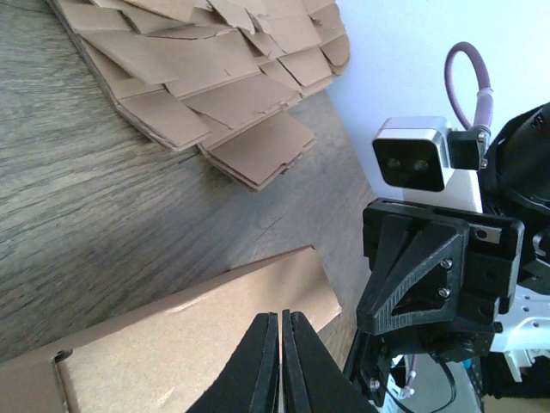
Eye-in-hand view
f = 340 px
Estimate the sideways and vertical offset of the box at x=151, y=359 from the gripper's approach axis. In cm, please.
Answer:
5.0 cm to the left, 3.5 cm down
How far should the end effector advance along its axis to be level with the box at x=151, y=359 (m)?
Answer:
about 0.021 m
